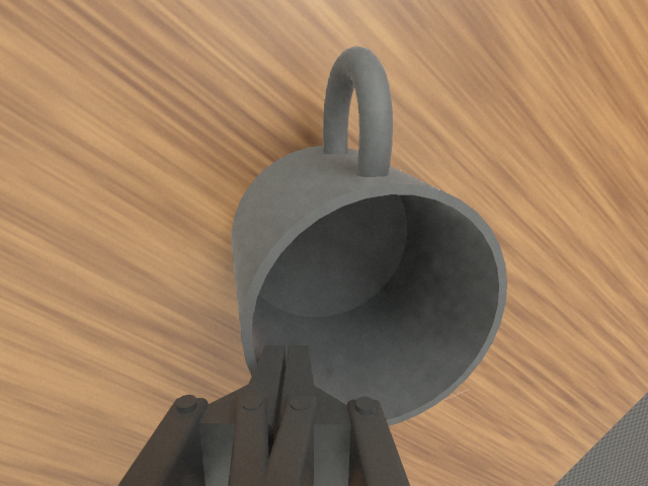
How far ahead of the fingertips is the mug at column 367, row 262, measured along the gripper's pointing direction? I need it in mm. In the pointing direction, the distance still to close between the jaws and the mug at column 367, row 262 is 84 millimetres.
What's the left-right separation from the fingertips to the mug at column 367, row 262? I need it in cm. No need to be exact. With respect to the gripper tips, the lateral displacement of the mug at column 367, row 262 is 3 centimetres to the right.
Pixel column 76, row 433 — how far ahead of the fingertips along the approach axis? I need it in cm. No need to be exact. Looking down the gripper's axis, the fingertips are behind pixel column 76, row 433 by 6 centimetres.
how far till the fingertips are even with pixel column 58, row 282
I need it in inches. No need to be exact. To be level with pixel column 58, row 282, the gripper must still advance 2 inches.
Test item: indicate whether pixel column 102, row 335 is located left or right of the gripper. In the photo, pixel column 102, row 335 is found to the left of the gripper.
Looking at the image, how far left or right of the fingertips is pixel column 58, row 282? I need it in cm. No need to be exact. The left/right gap between the gripper fingers and pixel column 58, row 282 measures 10 centimetres to the left.
